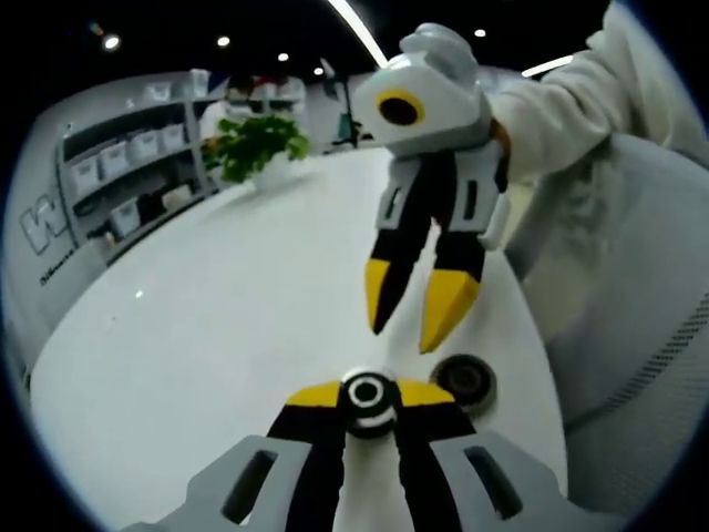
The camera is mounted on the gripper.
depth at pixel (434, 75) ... 8.6 centimetres
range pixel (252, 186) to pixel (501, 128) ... 104.6 centimetres
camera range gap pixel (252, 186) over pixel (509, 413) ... 83.1 centimetres
